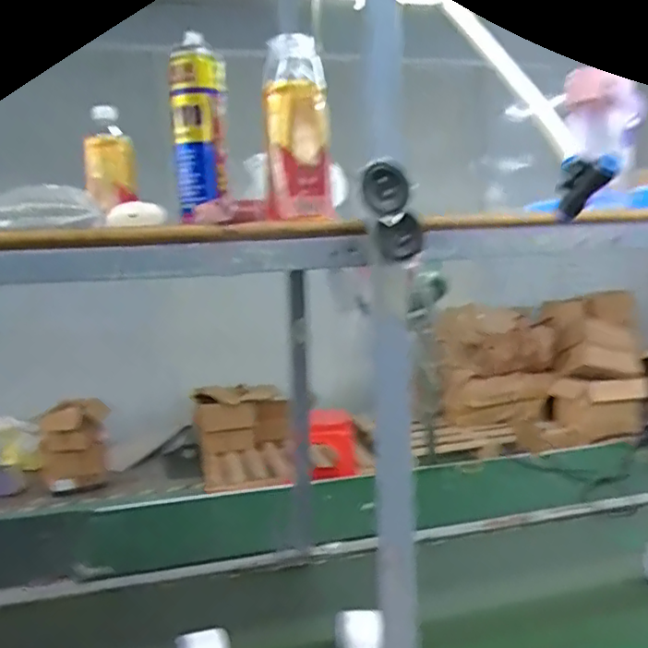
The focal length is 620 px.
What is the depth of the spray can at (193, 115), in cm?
71.7
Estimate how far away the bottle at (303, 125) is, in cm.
65.0
